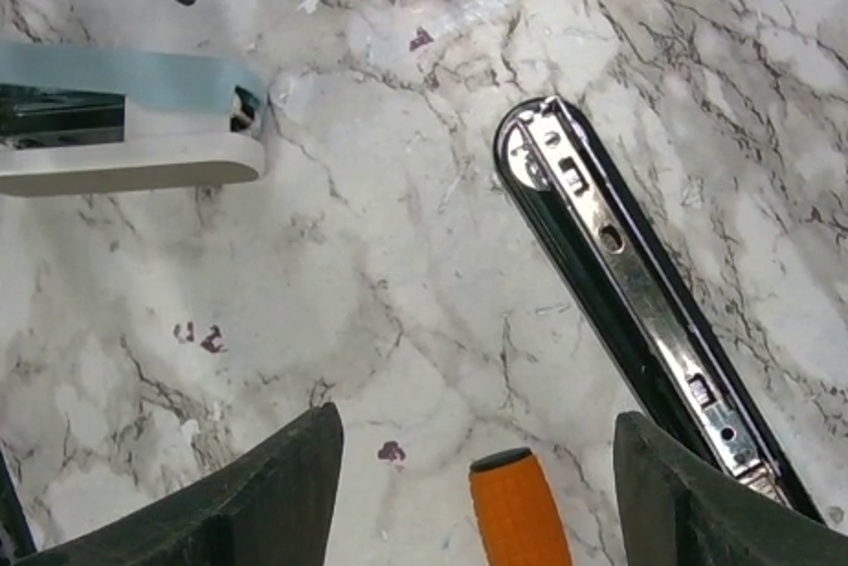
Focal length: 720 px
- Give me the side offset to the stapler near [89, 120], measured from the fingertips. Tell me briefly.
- 5.5 inches left, approximately.
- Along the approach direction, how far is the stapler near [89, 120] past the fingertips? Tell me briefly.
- Estimated 5.5 inches.
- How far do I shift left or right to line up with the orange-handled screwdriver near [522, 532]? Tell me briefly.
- Close to 0.5 inches right.
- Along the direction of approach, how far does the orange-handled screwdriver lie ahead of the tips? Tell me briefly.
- 0.7 inches more.
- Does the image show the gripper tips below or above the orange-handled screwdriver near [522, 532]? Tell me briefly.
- In the image, the gripper tips are above the orange-handled screwdriver near [522, 532].
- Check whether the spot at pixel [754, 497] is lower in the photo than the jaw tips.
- Yes.
